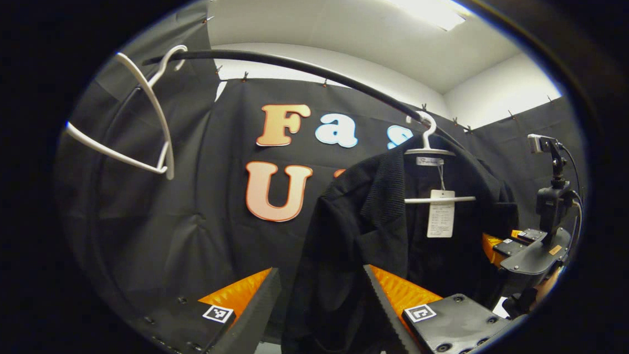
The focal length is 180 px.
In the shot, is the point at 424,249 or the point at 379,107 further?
the point at 379,107

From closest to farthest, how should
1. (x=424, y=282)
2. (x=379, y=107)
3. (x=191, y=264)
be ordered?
(x=424, y=282) → (x=191, y=264) → (x=379, y=107)

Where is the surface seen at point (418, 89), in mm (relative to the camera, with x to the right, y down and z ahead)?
(1245, -1259, 1652)

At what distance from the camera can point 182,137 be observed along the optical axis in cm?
67.7

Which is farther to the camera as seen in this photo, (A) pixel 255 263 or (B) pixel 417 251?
(A) pixel 255 263

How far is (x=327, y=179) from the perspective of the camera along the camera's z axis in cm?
87.4

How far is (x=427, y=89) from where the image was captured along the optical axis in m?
1.688

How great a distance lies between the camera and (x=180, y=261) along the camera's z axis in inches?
22.34

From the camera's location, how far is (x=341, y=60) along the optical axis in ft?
5.138

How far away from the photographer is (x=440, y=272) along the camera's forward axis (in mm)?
193

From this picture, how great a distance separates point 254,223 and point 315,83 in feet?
3.346

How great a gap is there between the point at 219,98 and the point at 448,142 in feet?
3.901

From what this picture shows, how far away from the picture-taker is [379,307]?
0.226 feet

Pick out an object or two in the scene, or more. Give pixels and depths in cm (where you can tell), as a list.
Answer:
- paper tag [439, 219]: 22.6 cm
- empty white hanger [162, 119]
- black ribbed jacket [366, 247]: 22.4 cm
- black rail [298, 64]: 20.1 cm

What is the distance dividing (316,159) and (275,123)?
32.4 cm

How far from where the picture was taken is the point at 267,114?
3.019 ft

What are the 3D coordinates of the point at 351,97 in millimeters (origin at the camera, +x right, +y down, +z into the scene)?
(220, -560, 986)

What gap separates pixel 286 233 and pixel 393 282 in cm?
77.3
